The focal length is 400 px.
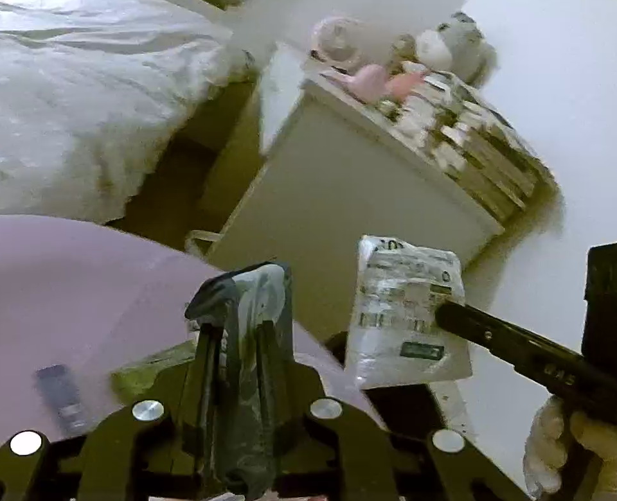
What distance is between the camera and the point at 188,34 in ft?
4.44

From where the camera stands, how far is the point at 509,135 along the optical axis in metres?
0.75

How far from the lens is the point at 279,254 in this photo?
911 mm

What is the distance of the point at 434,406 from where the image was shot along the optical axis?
0.65 meters

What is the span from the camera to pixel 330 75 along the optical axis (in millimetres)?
1025

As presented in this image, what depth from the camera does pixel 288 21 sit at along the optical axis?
1664mm

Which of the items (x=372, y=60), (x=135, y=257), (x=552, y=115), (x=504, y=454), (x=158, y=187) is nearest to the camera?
(x=135, y=257)

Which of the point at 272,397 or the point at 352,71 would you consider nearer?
the point at 272,397

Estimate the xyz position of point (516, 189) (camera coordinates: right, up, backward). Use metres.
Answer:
(0.501, 0.138, -0.847)

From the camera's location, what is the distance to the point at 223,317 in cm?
10.9

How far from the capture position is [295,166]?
78.8cm

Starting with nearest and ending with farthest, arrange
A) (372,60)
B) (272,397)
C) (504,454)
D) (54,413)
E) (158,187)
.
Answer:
(272,397) < (54,413) < (504,454) < (158,187) < (372,60)

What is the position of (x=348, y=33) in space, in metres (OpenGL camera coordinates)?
(0.220, 1.004, -1.661)

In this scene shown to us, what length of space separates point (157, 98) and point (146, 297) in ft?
2.75

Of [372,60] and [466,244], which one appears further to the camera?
[372,60]

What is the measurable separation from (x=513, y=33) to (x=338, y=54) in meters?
0.82

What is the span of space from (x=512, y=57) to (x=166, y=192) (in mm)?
1479

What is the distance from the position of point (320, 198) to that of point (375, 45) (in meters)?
1.28

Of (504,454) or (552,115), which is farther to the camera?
(552,115)

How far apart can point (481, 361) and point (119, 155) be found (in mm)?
916

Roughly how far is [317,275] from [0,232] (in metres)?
0.75

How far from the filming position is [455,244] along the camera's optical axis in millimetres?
942

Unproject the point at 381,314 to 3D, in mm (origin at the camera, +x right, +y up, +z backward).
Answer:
(46, -39, -242)
